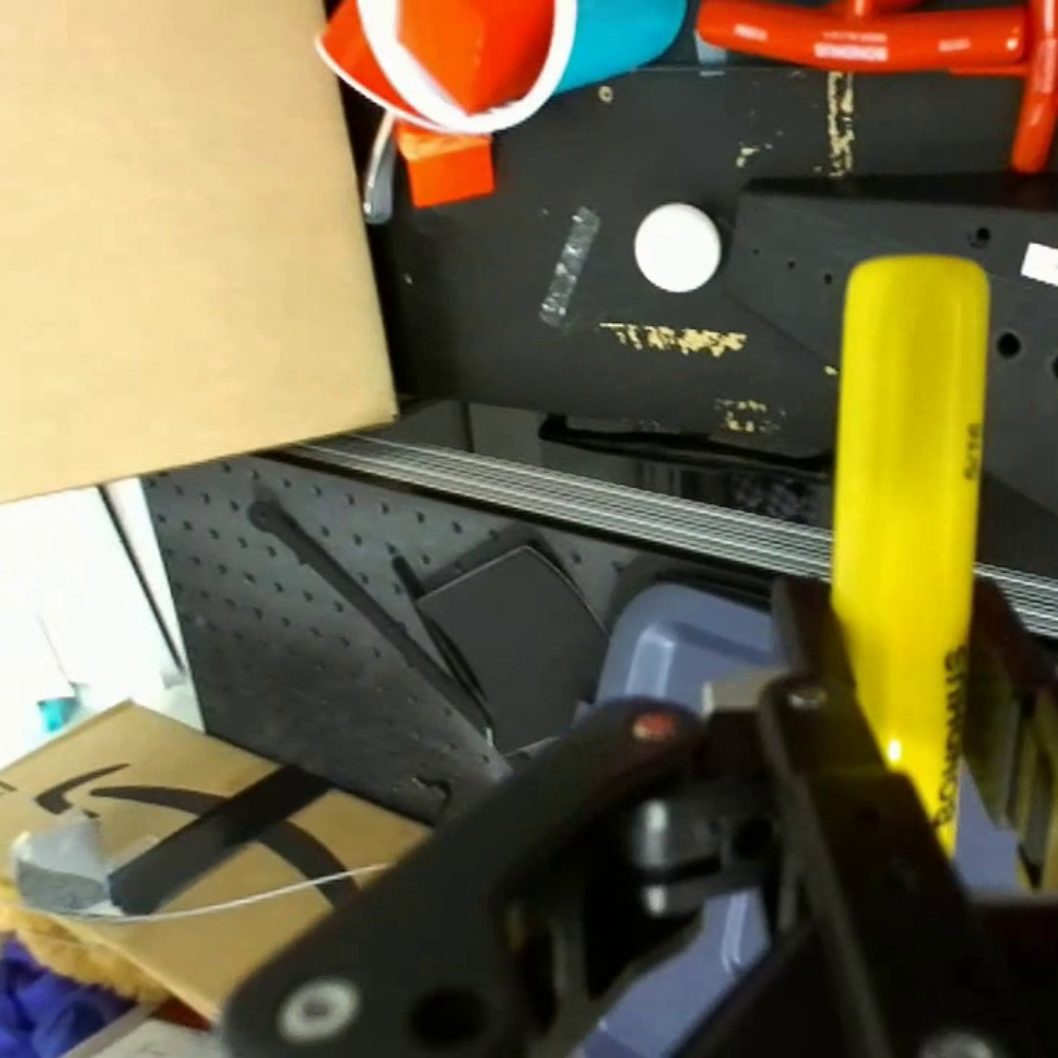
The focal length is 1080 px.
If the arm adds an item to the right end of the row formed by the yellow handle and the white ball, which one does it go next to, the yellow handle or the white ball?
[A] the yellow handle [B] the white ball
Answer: A
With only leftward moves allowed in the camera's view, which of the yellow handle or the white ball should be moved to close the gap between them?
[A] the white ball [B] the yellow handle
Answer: B
